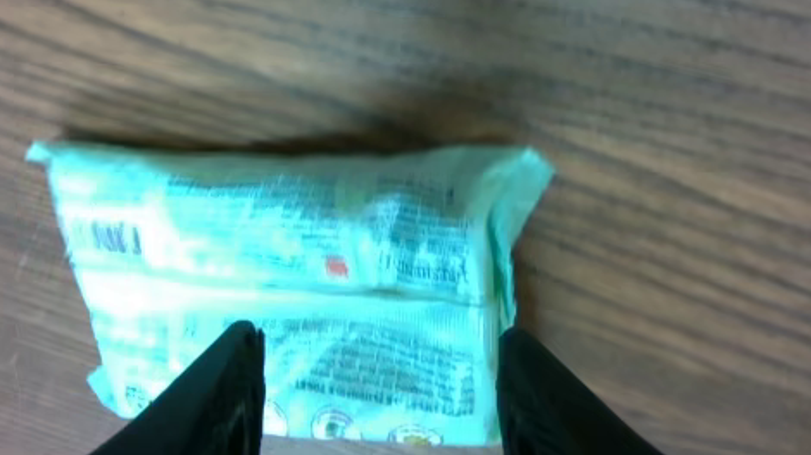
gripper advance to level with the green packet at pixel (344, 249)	34 mm
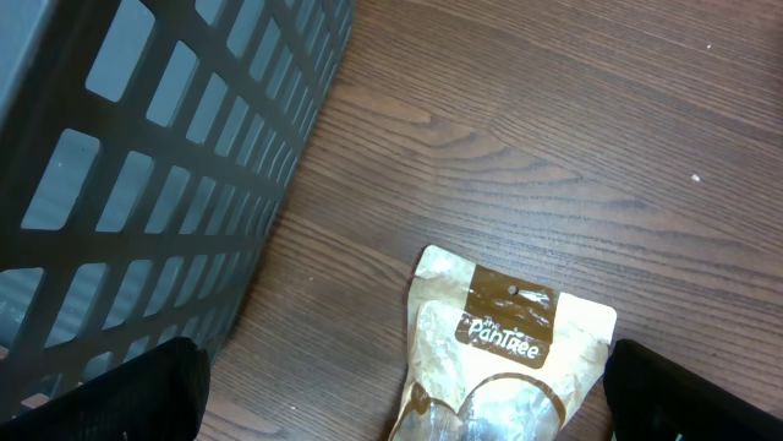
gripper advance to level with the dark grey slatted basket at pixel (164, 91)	58 mm
